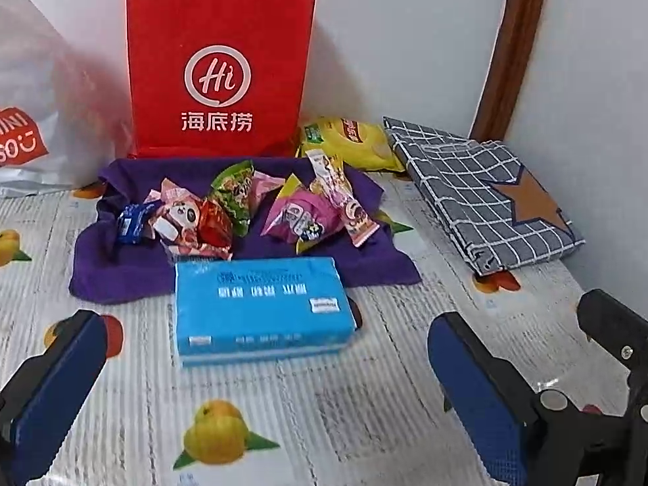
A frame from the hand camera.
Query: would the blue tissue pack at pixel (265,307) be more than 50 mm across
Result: Yes
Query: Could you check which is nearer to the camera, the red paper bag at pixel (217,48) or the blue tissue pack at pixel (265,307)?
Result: The blue tissue pack
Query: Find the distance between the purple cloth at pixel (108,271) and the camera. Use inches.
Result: ~14.8 in
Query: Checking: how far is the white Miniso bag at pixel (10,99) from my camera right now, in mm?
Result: ~394 mm
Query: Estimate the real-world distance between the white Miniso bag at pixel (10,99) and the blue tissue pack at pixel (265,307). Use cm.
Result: ~37.1 cm
